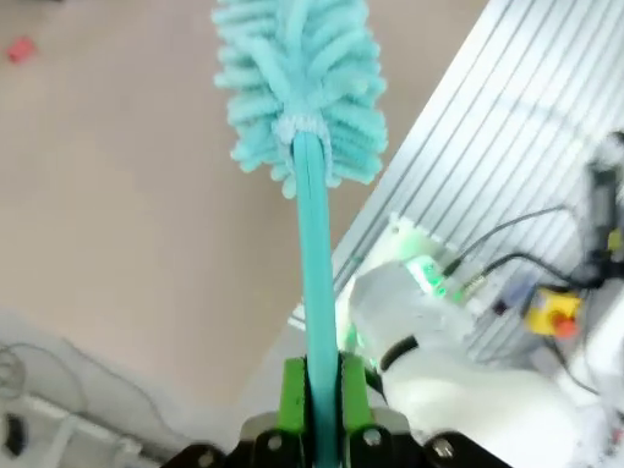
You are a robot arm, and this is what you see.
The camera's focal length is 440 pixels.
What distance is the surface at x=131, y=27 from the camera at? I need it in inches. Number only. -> 15.4
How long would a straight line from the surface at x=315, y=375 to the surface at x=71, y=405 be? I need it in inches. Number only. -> 76.8
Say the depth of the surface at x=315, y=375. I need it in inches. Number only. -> 5.0
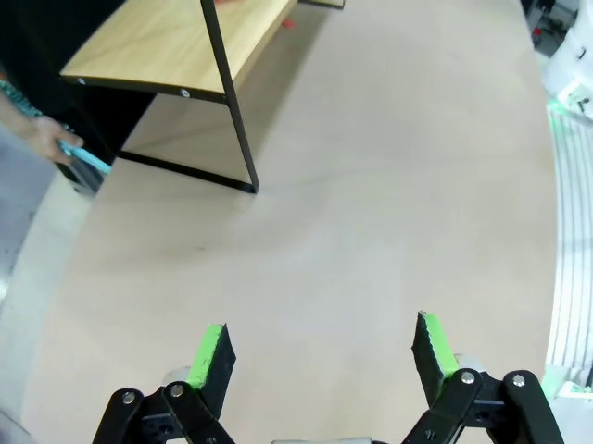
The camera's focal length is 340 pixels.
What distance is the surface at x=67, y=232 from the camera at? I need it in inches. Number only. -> 47.0
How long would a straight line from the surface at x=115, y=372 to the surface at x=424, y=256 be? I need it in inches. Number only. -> 14.3
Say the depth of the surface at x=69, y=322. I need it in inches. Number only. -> 12.6
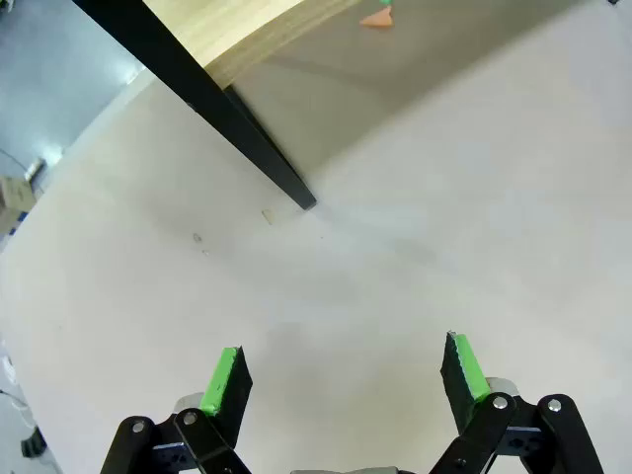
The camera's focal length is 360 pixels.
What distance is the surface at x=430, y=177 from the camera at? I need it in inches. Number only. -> 9.4
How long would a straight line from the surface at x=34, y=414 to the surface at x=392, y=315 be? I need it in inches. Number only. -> 16.2
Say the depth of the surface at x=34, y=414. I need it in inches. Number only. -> 11.1
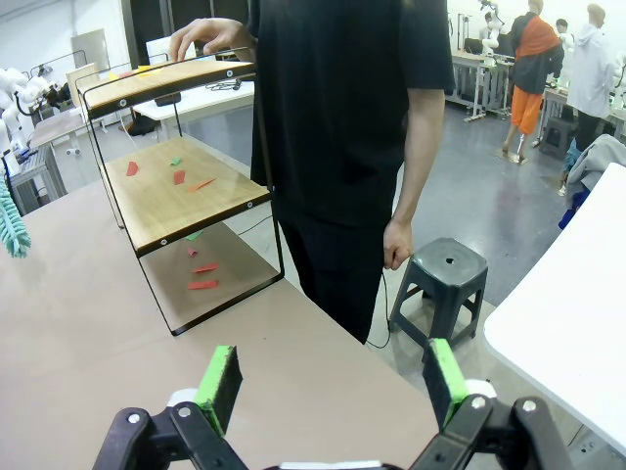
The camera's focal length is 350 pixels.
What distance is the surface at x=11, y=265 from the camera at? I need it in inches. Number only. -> 25.9
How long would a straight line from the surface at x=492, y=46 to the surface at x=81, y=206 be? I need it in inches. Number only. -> 182.9
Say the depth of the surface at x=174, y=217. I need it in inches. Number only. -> 18.0
